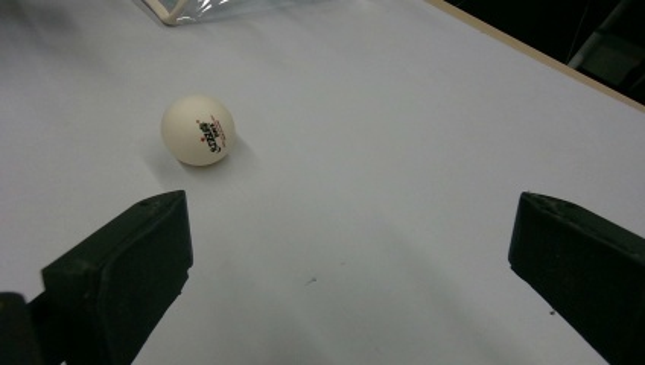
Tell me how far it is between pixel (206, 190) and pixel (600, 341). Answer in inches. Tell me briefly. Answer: The direct distance between pixel (206, 190) and pixel (600, 341) works out to 6.7in.
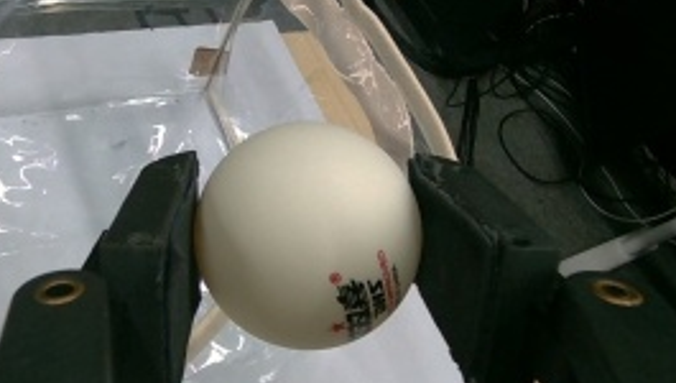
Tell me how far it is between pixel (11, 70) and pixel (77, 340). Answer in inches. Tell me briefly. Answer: The direct distance between pixel (11, 70) and pixel (77, 340) works out to 14.9in.
